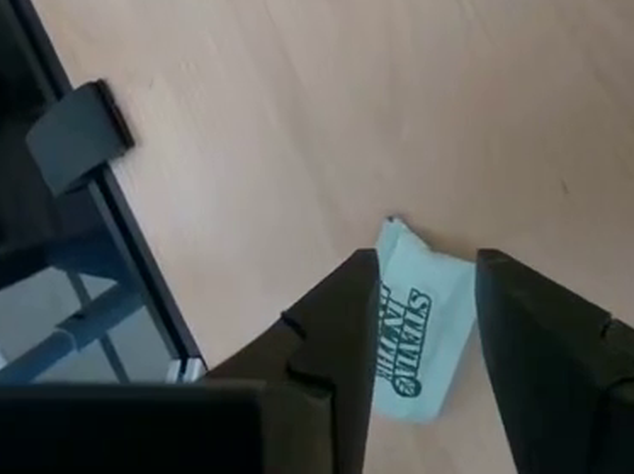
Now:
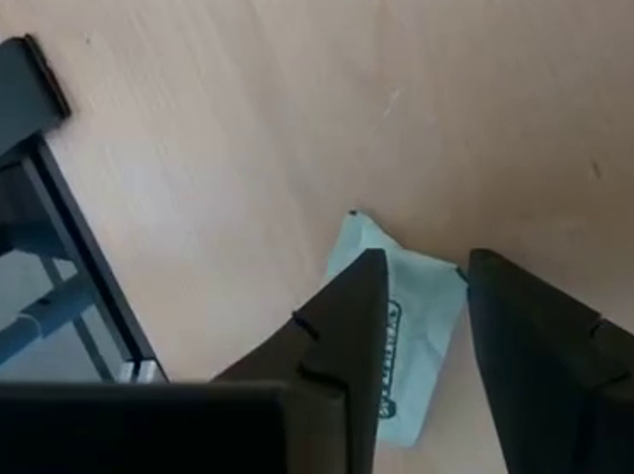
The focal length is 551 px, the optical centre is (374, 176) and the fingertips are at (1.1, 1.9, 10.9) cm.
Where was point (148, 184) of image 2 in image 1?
[198, 201]
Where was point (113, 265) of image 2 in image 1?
[163, 272]
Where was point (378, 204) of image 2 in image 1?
[406, 212]
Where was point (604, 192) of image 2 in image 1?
[575, 210]
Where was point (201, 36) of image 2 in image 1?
[247, 80]
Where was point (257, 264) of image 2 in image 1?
[291, 266]
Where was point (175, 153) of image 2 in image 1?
[223, 175]
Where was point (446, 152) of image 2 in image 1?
[450, 172]
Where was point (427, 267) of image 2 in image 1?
[450, 265]
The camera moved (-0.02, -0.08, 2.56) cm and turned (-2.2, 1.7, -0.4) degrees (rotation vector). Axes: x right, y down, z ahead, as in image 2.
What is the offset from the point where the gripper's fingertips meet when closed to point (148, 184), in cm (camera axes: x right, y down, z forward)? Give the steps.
Same point in image 1: (198, 201)
Lens distortion: small
Corrected for the turn = (198, 201) rotated by (2.2, -1.7, 0.4) degrees = (180, 179)
Disparity in x = 180 - 148 = 32 px
Pixels from centre = 180 - 374 = -194 px
Depth = (focal length * move right - pixels from centre * move ahead) / disparity = (551 * (-0.02) - (-194) * 2.56) / 32 = (-11.02 - (-496.64)) / 32 = 485.62 / 32 = 15.2 cm
Right of the camera = (x - centre x) * depth / focal length = (148 - 374) * 15.2 / 551 = -6.2 cm
Down from the camera = (y - centre y) * depth / focal length = (184 - 176) * 15.2 / 551 = 0.2 cm
Offset = (right, down, depth) - fingertips = (-6.2, 0.2, 15.2) - (1.1, 1.9, 10.9) = (-7.3, -1.7, 4.3) cm
Between the fingers? no
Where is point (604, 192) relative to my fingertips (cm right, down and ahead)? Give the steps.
Same point in image 1: (575, 210)
Lens distortion: small
Corrected for the turn = (575, 210) rotated by (2.2, -1.7, 0.4) degrees = (556, 190)
Disparity in x = 556 - 604 = -48 px
Pixels from centre = 556 - 374 = 182 px
Depth = (focal length * move right - pixels from centre * move ahead) / disparity = (551 * (-0.02) - 182 * 2.56) / (-48) = (-11.02 - 465.92) / (-48) = -476.94 / (-48) = 9.9 cm
Right of the camera = (x - centre x) * depth / focal length = (604 - 374) * 9.9 / 551 = 4.1 cm
Down from the camera = (y - centre y) * depth / focal length = (192 - 176) * 9.9 / 551 = 0.3 cm
Offset = (right, down, depth) - fingertips = (4.1, 0.3, 9.9) - (1.1, 1.9, 10.9) = (3.0, -1.6, -1.0) cm
Between the fingers? maybe
